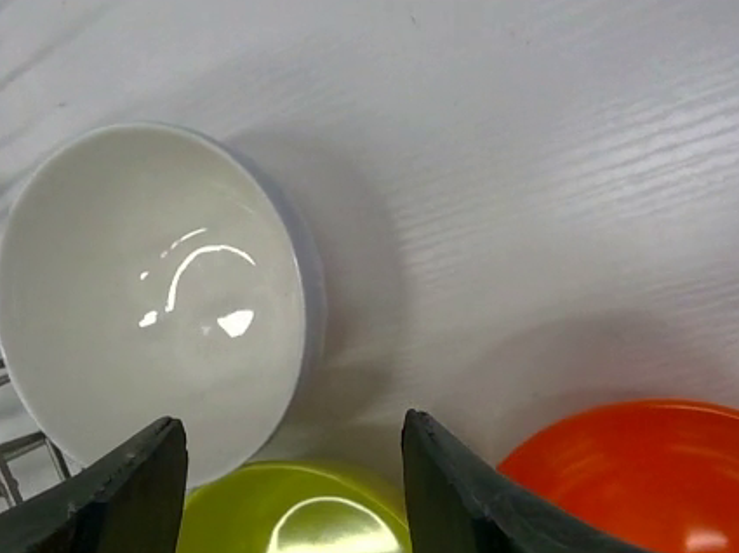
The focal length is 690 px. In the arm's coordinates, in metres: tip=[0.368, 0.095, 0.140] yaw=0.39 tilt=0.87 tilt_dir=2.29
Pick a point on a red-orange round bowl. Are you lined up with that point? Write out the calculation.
Red-orange round bowl: at (706, 484)
Where the gripper would land, going straight down: (413, 371)
Offset right in the picture ≈ 0.092 m
Offset up in the picture ≈ -0.026 m
Picture right, in the arm's axes = (cos(yaw), sin(yaw)) = (cos(0.39), sin(0.39)) = (0.925, 0.380)
Picture up, in the arm's axes = (-sin(yaw), cos(yaw)) = (-0.380, 0.925)
Move = offset right × picture right + offset up × picture up = 0.092 × (0.925, 0.380) + (-0.026) × (-0.380, 0.925) = (0.095, 0.011) m
New position = tip + move = (0.368, 0.095) + (0.095, 0.011) = (0.463, 0.106) m
Length of the move = √(0.095² + 0.011²) = 0.096 m
Lined up (within 0.02 m)? 0.096 ≥ 0.02, so no
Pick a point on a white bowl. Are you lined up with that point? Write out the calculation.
White bowl: at (159, 273)
Where the gripper would land, going straight down: (413, 371)
Offset right in the picture ≈ -0.105 m
Offset up in the picture ≈ 0.038 m
Picture right, in the arm's axes = (cos(yaw), sin(yaw)) = (cos(0.39), sin(0.39)) = (0.925, 0.380)
Picture up, in the arm's axes = (-sin(yaw), cos(yaw)) = (-0.380, 0.925)
Move = offset right × picture right + offset up × picture up = -0.105 × (0.925, 0.380) + 0.038 × (-0.380, 0.925) = (-0.112, -0.005) m
New position = tip + move = (0.368, 0.095) + (-0.112, -0.005) = (0.256, 0.090) m
Length of the move = √((-0.112)² + (-0.005)²) = 0.112 m
Lined up (within 0.02 m)? 0.112 ≥ 0.02, so no
